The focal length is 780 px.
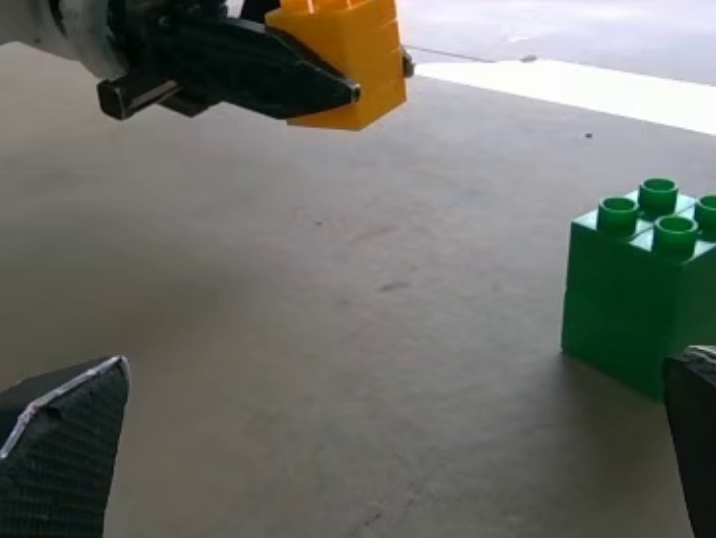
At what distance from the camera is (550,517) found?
6.23 inches

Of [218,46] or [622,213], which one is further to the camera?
[218,46]

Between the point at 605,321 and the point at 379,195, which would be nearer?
the point at 605,321

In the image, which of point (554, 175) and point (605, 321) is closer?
point (605, 321)

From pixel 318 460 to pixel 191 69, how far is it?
0.144 meters

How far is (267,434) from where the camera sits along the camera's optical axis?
18.6cm

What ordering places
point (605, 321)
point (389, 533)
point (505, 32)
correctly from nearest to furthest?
1. point (389, 533)
2. point (605, 321)
3. point (505, 32)

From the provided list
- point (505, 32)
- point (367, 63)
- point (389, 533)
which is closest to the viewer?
point (389, 533)

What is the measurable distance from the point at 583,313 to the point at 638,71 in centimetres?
24.5

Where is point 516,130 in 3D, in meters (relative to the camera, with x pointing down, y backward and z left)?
(-0.060, -0.344, -0.069)

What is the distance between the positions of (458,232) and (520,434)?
100 millimetres

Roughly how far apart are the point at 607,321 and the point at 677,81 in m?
0.230

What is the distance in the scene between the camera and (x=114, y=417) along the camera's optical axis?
0.305 ft

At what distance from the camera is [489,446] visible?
0.582 feet

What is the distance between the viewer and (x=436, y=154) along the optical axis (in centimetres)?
32.8

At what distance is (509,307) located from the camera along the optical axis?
0.740ft

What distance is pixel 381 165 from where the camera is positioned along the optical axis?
321 millimetres

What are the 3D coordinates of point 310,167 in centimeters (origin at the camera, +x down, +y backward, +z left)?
(-4.2, -32.3, 2.0)

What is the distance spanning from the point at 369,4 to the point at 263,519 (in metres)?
0.158

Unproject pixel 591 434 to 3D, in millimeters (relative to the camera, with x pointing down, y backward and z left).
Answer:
(38, -178, -53)

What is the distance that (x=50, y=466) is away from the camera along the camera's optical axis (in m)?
0.075

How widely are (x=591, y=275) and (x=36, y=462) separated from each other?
0.156 metres

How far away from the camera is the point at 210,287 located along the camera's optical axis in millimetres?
245
